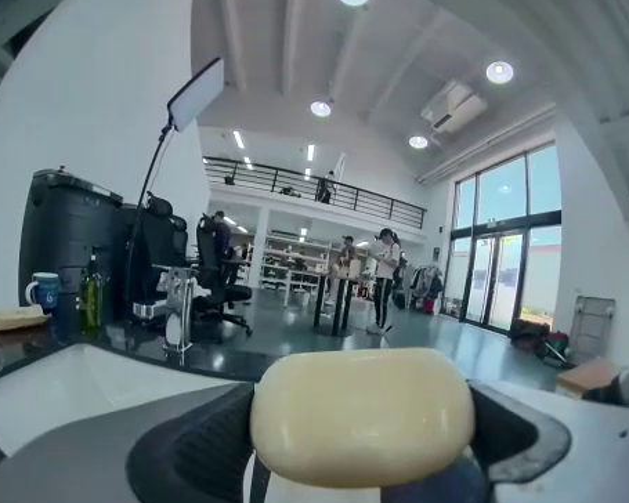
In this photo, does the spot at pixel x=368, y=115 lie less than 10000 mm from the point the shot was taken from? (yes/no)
yes
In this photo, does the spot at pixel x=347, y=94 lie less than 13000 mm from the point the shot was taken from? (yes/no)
yes
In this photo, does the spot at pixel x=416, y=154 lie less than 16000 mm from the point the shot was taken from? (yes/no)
yes
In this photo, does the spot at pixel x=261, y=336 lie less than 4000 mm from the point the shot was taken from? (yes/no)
yes
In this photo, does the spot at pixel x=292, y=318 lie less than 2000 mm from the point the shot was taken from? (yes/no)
no
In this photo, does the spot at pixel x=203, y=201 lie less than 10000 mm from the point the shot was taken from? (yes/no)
yes
